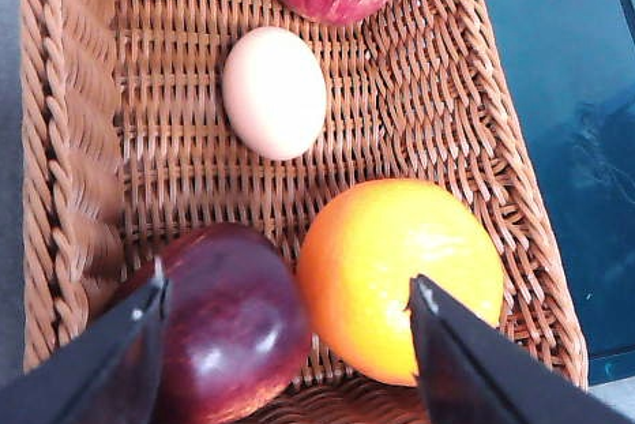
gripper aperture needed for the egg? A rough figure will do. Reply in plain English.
To fit around the egg, the fingers should spread 44 mm.
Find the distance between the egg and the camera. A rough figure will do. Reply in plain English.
Relative to the camera, the egg sits at a depth of 254 mm.
